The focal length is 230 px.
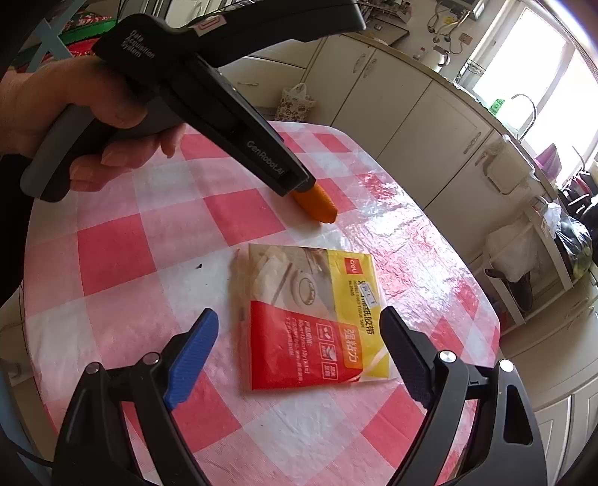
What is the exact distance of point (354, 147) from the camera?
0.388 metres

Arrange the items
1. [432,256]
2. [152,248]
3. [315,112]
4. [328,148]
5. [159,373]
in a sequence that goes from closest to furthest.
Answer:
[159,373] → [152,248] → [432,256] → [328,148] → [315,112]

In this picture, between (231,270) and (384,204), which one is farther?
(384,204)

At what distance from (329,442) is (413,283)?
18.4 cm

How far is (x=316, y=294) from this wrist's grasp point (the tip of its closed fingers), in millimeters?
30

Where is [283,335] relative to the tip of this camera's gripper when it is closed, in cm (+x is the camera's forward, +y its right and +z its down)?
(0.3, -1.1, 1.4)

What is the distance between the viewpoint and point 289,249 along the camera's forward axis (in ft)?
0.556

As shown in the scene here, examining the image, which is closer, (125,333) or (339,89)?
(125,333)

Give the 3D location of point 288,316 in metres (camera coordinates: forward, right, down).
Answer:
(0.140, -0.007, 0.041)

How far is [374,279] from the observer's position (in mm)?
182

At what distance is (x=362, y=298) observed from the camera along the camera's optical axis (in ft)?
0.551

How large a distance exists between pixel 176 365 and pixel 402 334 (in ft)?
0.299

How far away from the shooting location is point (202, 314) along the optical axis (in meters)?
0.102

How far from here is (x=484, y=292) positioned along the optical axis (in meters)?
0.850

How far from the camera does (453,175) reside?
0.843 meters

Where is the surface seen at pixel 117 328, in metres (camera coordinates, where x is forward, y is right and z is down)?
(0.097, -0.106, 0.045)

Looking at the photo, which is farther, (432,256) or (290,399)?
(432,256)

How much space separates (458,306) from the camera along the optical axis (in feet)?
0.792

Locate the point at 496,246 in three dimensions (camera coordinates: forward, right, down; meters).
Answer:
(0.639, 0.750, -0.019)

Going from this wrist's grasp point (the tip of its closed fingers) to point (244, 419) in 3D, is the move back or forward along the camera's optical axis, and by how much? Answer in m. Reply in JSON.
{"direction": "back", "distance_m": 0.029}

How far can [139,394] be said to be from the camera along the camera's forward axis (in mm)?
49

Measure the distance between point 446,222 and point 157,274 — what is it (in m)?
1.147

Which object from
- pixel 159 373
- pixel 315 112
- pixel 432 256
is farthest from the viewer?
pixel 315 112

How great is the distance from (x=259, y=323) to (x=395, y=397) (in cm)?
12.2

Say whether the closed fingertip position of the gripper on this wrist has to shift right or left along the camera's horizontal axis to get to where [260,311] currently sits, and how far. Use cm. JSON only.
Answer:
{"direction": "left", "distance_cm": 2.4}

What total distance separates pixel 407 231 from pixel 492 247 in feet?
2.310

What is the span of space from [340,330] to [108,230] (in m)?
0.182
